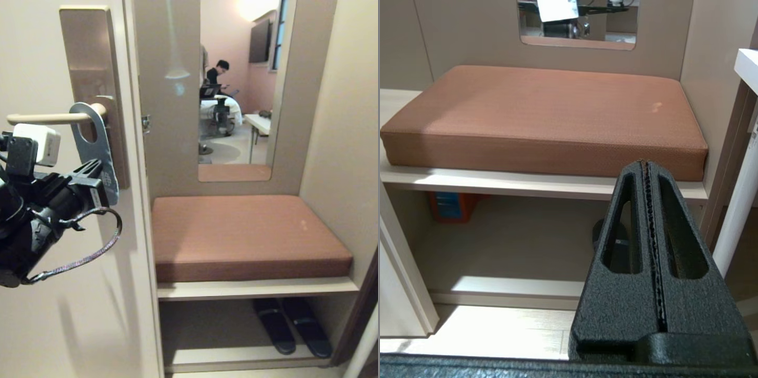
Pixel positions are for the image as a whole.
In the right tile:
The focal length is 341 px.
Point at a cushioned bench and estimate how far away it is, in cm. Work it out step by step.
Position in the image: (546, 115)
Endpoints: (396, 113), (700, 129)
Span in pixels = √((700 − 396)² + (129 − 113)²) = 304 px
True span ≈ 65.5 cm
Distance from the camera = focal length × true span ÷ span in pixels = 341 × 65.5 ÷ 304 = 73.5 cm
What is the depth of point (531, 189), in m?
0.686
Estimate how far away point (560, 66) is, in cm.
103.4
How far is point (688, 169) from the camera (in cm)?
72.0
